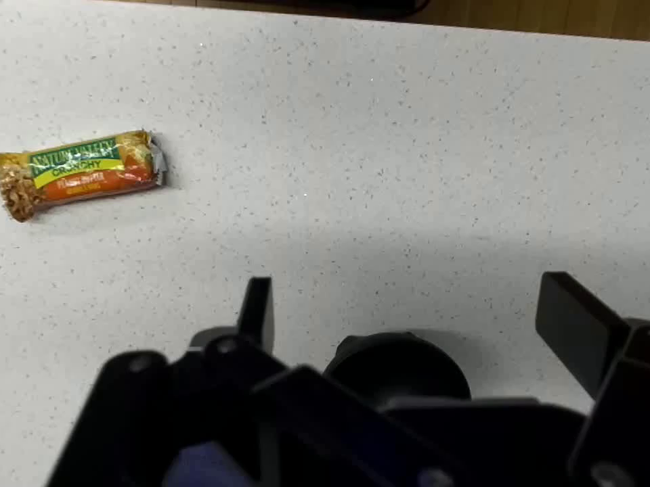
What's the camera depth reading for the bowl located at x=397, y=368? A rough figure will do. -> approx. 396 mm
Please report the distance between the lens and pixel x=82, y=201. A rough figure will do. -> approx. 388 mm
Along the viewing direction, how far away is pixel x=101, y=62? A rough figure will do. -> approx. 364 mm
how far apart pixel x=15, y=298 and pixel x=82, y=201
A rough figure will do. -> approx. 104 mm
Checking: how far is pixel x=136, y=287 from my camera right now? A rough figure will do. -> approx. 408 mm
How long would a straight line from pixel x=402, y=172 to the bowl located at x=397, y=368 be? A rough figure will do. -> approx. 156 mm
For this image, determine the depth of pixel x=10, y=118. A rough figure will do. -> approx. 370 mm
depth of pixel x=15, y=298
A rough figure will do. -> approx. 405 mm
